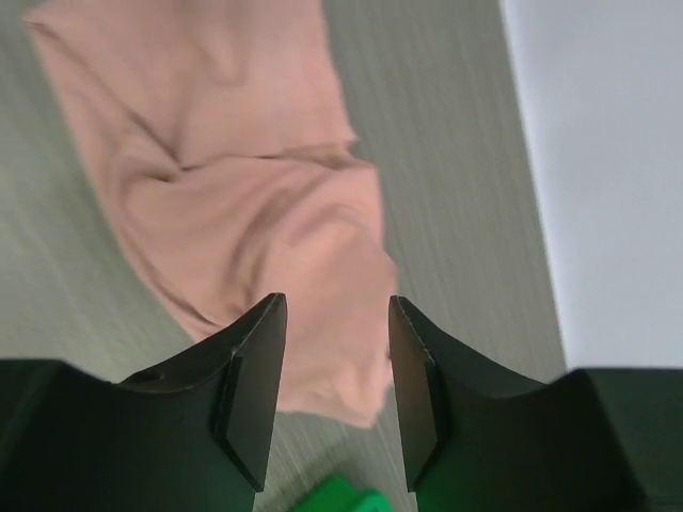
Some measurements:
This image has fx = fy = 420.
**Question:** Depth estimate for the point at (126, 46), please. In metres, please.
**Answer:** about 0.271 meters

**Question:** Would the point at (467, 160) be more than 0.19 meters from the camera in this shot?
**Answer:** yes

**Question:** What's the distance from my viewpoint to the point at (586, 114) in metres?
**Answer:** about 0.465 meters

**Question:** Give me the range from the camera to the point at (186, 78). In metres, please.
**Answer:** about 0.293 meters

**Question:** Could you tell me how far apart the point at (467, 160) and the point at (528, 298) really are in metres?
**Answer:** about 0.208 meters

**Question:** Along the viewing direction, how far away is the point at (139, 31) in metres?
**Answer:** about 0.274 meters

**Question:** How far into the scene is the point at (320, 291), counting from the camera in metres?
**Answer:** about 0.305 meters

